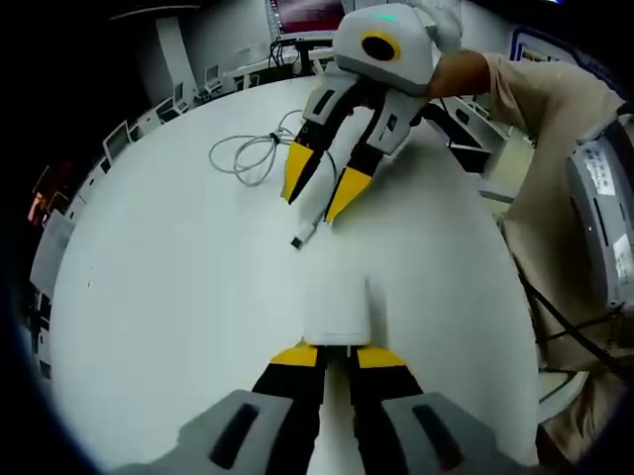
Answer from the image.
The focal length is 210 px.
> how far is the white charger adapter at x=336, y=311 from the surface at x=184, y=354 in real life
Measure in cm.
14.1 centimetres.
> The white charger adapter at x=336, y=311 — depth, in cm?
9.8 centimetres.
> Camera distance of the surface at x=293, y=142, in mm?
155 millimetres.
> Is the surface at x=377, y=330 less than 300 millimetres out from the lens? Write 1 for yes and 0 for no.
1
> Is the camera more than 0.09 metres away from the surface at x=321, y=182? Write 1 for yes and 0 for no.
1
